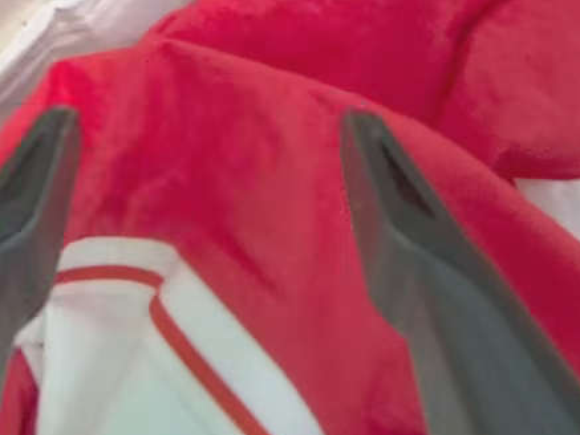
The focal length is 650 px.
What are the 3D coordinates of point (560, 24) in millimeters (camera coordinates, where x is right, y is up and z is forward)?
(55, 39, 135)

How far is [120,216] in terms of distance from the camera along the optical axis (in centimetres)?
13.6

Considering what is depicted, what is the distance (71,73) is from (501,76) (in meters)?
0.09

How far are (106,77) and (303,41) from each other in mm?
44

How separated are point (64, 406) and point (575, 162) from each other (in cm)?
11.5

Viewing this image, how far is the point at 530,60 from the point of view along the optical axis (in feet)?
0.45

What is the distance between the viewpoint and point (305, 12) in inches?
5.44

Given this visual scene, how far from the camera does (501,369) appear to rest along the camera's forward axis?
0.07 m

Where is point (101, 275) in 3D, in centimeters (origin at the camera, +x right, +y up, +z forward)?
(-3.9, -1.2, 13.7)

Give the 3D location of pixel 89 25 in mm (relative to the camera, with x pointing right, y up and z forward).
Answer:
(-47, 45, 144)

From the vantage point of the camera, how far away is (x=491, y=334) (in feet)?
0.24

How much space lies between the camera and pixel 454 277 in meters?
0.08

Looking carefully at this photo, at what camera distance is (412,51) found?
0.14 m

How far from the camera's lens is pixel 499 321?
0.247 feet

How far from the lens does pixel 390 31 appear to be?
5.51 inches
